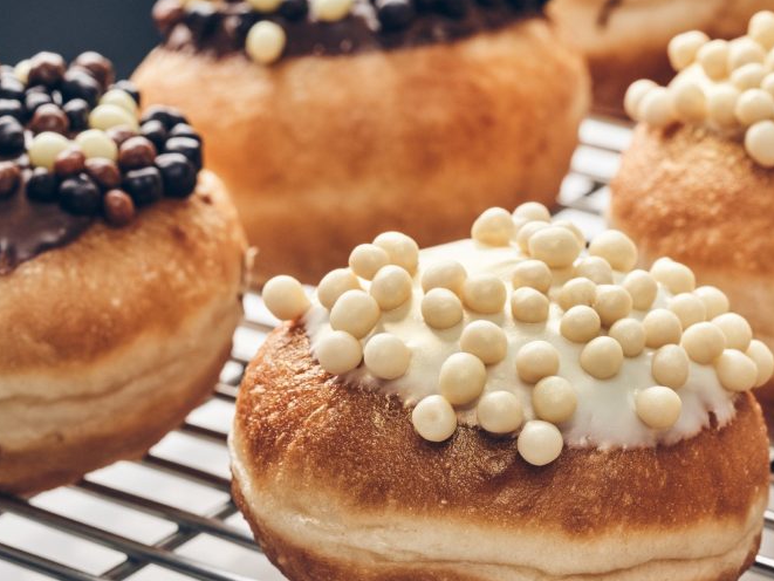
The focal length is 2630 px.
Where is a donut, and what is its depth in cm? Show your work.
Pixel: (506, 446)
Opposite edges: (234, 435), (765, 459)
Apparent span = sqrt((765 - 234)^2 + (459 - 435)^2) = 532 px
Actual span: about 8.7 cm
Depth = focal length * actual span / apparent span = 2630 * 8.7 / 532 = 43.0 cm
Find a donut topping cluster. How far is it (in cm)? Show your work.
Pixel: (531, 335)
Opposite edges: (267, 299), (773, 364)
Apparent span = sqrt((773 - 267)^2 + (364 - 299)^2) = 510 px
Actual span: about 8.5 cm
Depth = focal length * actual span / apparent span = 2630 * 8.5 / 510 = 43.8 cm
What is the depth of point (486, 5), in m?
0.57
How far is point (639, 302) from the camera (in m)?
0.45
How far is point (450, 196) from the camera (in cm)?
56.6
